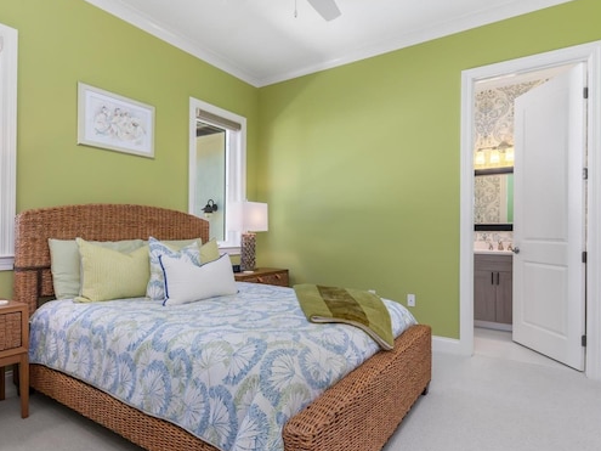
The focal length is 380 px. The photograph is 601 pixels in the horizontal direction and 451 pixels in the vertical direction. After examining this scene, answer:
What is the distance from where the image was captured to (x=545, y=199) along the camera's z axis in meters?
3.21

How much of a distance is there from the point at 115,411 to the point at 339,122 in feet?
10.5

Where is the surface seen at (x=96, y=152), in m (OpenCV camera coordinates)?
(-1.60, -0.57, 3.01)

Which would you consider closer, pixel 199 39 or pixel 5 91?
pixel 5 91

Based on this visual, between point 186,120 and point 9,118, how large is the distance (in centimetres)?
147

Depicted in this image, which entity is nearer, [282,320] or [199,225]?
[282,320]

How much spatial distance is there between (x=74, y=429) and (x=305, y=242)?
2.69 metres

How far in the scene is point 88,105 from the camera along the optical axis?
2.94 metres

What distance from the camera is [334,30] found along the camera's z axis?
3.51 m

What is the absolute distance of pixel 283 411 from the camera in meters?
1.26

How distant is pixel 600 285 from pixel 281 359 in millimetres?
2598

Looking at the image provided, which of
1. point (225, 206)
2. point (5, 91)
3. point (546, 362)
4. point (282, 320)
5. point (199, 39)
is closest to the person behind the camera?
point (282, 320)

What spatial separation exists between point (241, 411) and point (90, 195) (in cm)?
235

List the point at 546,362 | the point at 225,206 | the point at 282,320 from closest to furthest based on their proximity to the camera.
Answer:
1. the point at 282,320
2. the point at 546,362
3. the point at 225,206

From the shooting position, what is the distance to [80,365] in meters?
1.97

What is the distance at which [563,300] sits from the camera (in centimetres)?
301

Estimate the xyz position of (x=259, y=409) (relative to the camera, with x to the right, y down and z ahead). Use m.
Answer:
(-0.14, 0.61, 1.26)

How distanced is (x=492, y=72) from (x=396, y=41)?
0.95m

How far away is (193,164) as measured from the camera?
12.3 feet

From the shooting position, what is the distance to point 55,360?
2129 millimetres

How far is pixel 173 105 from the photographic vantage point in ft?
11.8

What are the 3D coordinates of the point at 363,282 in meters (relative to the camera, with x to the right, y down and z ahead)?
(0.63, 0.57, 3.79)

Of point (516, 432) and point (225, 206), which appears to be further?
point (225, 206)
